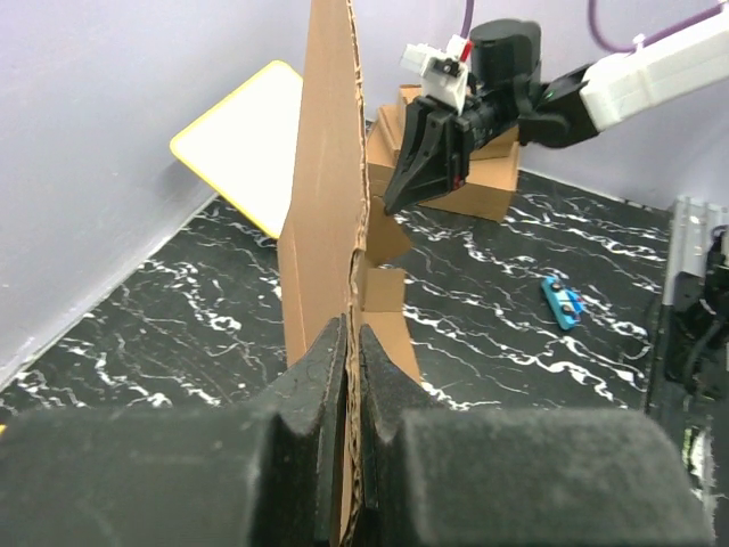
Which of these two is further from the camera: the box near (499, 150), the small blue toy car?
box
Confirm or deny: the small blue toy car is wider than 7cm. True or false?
false
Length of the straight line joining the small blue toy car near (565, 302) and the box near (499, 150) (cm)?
27.9
